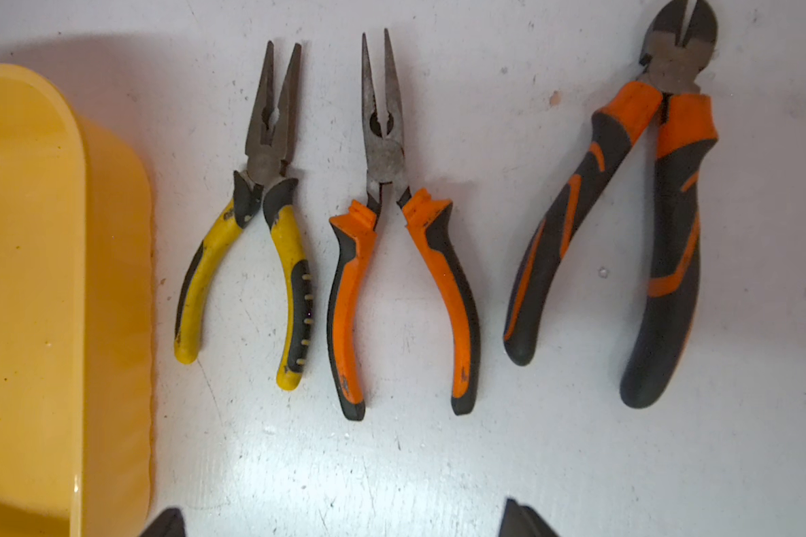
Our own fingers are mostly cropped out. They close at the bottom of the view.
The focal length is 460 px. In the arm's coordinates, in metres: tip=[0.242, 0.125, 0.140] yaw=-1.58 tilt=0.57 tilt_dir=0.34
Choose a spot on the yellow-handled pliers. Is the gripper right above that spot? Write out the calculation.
Yellow-handled pliers: at (261, 186)
Where the gripper would land: (415, 402)
Gap right in the picture ≈ -0.078 m
Gap up in the picture ≈ 0.100 m
Picture right, in the arm's axes = (cos(yaw), sin(yaw)) = (cos(-1.58), sin(-1.58)) = (-0.009, -1.000)
Picture up, in the arm's axes = (-sin(yaw), cos(yaw)) = (1.000, -0.009)
Move = gap right × picture right + gap up × picture up = -0.078 × (-0.009, -1.000) + 0.100 × (1.000, -0.009) = (0.101, 0.077) m
Target = tip + move = (0.242, 0.125) + (0.101, 0.077) = (0.343, 0.202) m
Distance to move = √(0.101² + 0.077²) = 0.127 m
Lined up (within 0.02 m)? 0.127 ≥ 0.02, so no
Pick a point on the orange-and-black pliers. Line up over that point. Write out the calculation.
Orange-and-black pliers: at (660, 93)
Where the gripper would land: (415, 402)
Gap right in the picture ≈ 0.104 m
Gap up in the picture ≈ 0.128 m
Picture right, in the arm's axes = (cos(yaw), sin(yaw)) = (cos(-1.58), sin(-1.58)) = (-0.009, -1.000)
Picture up, in the arm's axes = (-sin(yaw), cos(yaw)) = (1.000, -0.009)
Move = gap right × picture right + gap up × picture up = 0.104 × (-0.009, -1.000) + 0.128 × (1.000, -0.009) = (0.127, -0.105) m
Target = tip + move = (0.242, 0.125) + (0.127, -0.105) = (0.369, 0.020) m
Distance to move = √(0.127² + (-0.105)²) = 0.165 m
Lined up before the move (within 0.02 m)? 0.165 ≥ 0.02, so no
